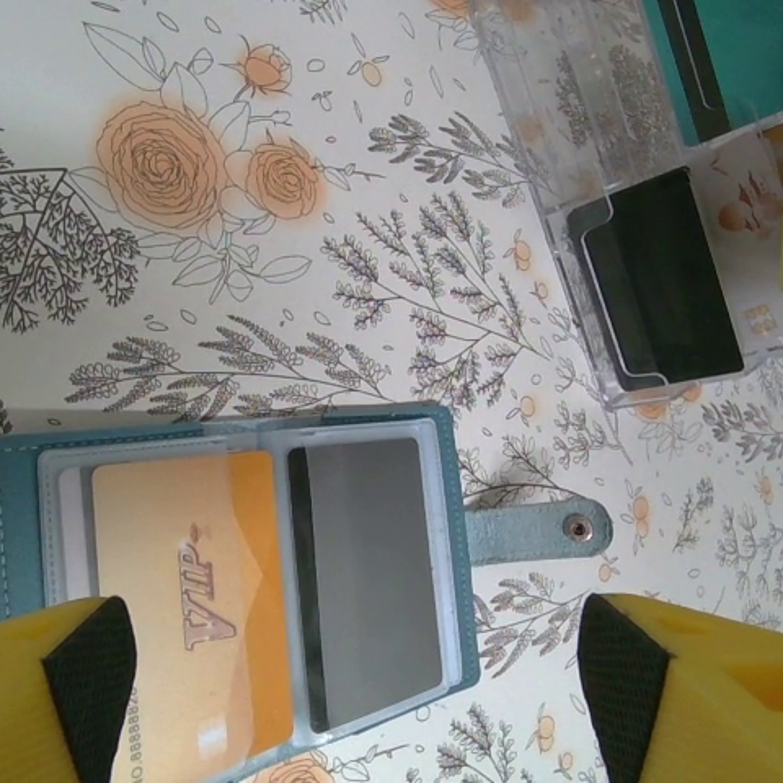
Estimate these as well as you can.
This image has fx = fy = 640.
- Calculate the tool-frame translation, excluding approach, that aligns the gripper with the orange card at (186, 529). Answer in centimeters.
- left: 4.4 centimeters, down: 3.6 centimeters
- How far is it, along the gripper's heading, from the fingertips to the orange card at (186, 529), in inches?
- 2.7 inches
